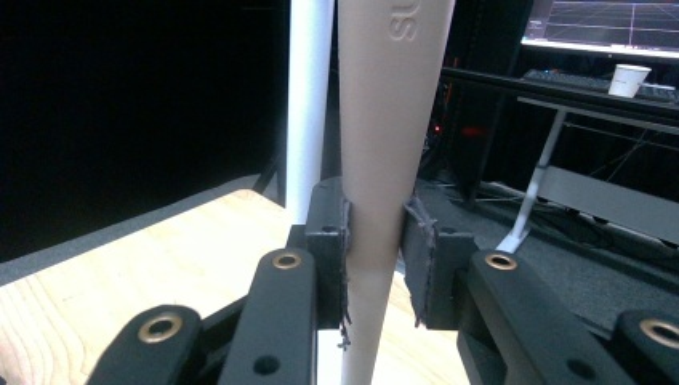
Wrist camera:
[request] Depth of point (205,177) from the viewer, in m? A rough figure will do.
[reply] 1.6
[request] Depth of point (108,315) from the viewer, in m? A rough figure will do.
[reply] 0.4
[request] Depth of point (612,320) from the viewer, in m? A rough figure will do.
[reply] 1.2
[request] Depth of point (497,222) from the viewer, in m? A rough figure will do.
[reply] 1.7
[request] Depth of point (249,166) from the viewer, in m? A rough figure will do.
[reply] 1.8
[request] Measure point (479,353) to point (612,320), straight line. In m, please. A rough figure will do.
[reply] 1.5
[request] I want to know how far point (415,44) is from point (497,222). In m, please. A rough figure will do.
[reply] 1.9
